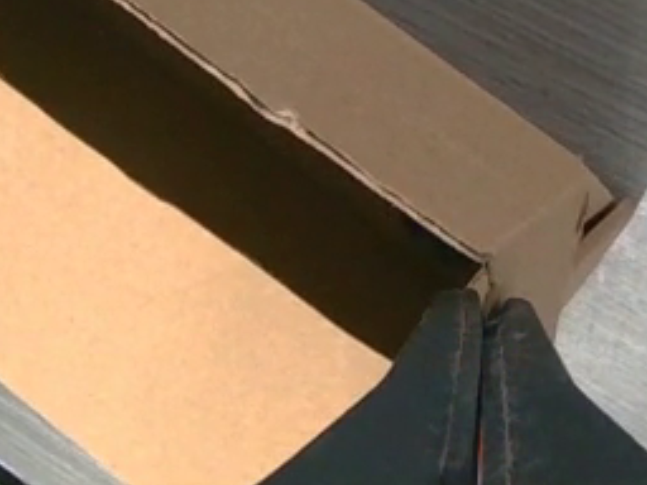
* **Euclidean point (529, 352)–point (200, 301) (cm):** 11
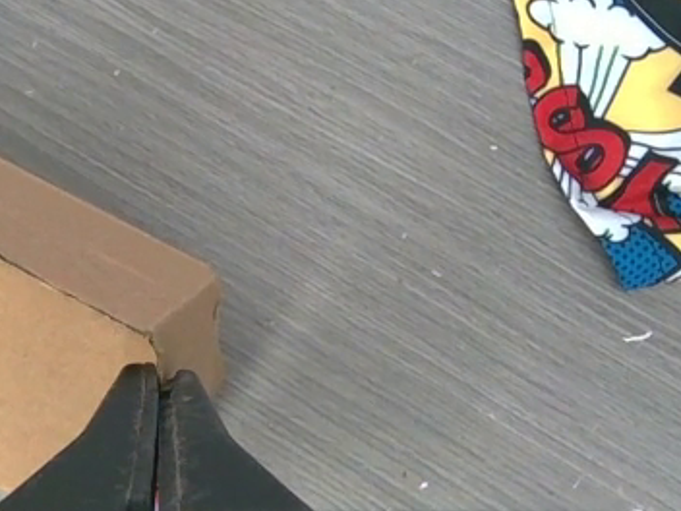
* **Euclidean point (223, 246)–point (372, 463) (cm):** 11
